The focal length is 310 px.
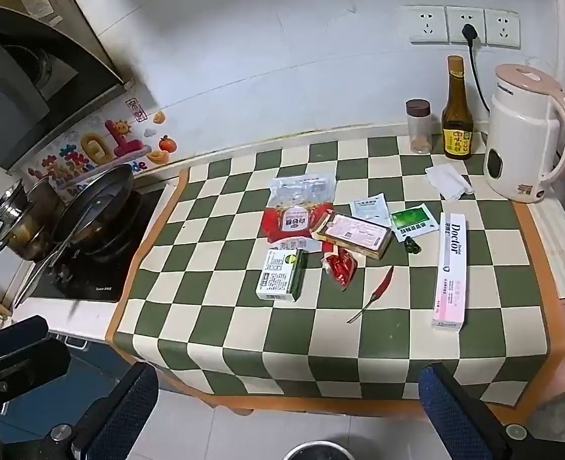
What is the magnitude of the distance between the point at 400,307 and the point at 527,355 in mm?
227

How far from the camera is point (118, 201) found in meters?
0.76

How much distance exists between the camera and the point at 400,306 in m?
0.46

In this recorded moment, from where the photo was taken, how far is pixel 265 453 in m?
1.01

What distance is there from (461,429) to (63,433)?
11.5 centimetres

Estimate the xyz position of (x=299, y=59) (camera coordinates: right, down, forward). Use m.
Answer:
(0.037, -0.414, 0.677)

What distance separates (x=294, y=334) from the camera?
0.48 metres

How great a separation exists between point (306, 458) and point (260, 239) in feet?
2.42

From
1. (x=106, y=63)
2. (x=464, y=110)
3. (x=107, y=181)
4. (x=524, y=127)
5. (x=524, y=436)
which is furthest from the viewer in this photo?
(x=107, y=181)

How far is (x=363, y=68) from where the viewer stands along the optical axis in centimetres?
66.2

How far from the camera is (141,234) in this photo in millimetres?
823

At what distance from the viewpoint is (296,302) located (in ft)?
1.73

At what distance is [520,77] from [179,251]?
2.687 feet

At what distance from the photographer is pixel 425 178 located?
64.3cm

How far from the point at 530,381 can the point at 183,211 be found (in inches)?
35.34

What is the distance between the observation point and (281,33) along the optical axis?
62.8 centimetres

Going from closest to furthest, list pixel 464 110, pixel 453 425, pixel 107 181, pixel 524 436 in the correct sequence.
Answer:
pixel 524 436 < pixel 453 425 < pixel 464 110 < pixel 107 181

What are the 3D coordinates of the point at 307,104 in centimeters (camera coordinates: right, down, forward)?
(6.3, -32.7, 76.7)

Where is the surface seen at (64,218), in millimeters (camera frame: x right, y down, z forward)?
(-699, -64, 832)

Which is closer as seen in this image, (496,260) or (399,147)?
(496,260)

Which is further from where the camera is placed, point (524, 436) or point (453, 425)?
point (453, 425)

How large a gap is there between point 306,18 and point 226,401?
878 millimetres
